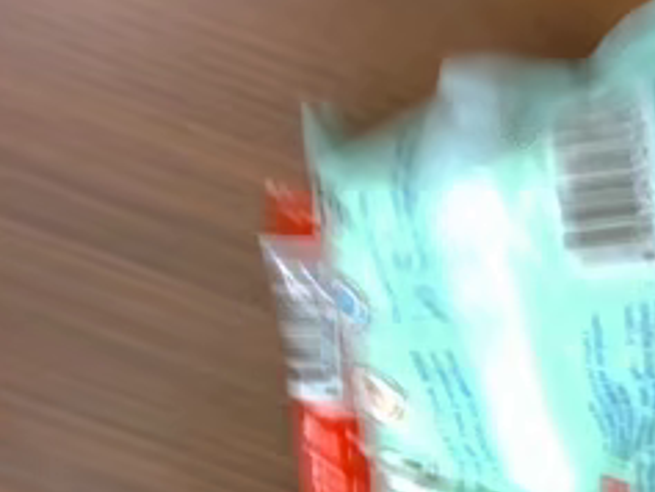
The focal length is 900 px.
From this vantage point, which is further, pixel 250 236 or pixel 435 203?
pixel 250 236

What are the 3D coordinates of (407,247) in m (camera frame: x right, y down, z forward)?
(0.013, 0.000, 0.142)

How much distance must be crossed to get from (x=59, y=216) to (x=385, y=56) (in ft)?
0.258

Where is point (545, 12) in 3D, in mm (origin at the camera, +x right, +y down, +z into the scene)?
(42, -45, 172)

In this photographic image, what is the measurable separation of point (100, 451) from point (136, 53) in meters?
0.089

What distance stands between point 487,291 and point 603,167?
0.086 feet

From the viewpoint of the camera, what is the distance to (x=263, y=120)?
0.629 ft

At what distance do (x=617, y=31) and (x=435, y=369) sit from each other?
0.075 metres

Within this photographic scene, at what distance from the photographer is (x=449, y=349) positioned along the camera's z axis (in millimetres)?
143

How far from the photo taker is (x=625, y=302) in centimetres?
13.1

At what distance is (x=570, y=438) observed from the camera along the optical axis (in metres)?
0.140

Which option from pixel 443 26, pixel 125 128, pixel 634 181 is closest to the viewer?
pixel 634 181

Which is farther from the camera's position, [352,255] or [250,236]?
[250,236]

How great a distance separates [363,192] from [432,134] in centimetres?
1.4

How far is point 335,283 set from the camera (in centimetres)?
15.1

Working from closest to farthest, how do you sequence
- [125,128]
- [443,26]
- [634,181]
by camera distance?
1. [634,181]
2. [443,26]
3. [125,128]

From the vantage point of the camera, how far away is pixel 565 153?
0.130 m

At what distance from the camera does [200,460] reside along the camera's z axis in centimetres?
21.2

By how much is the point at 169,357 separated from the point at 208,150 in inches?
1.85

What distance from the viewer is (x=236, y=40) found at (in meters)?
0.190

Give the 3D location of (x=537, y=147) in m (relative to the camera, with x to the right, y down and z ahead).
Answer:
(0.031, -0.015, 0.132)

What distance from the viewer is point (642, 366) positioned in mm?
133
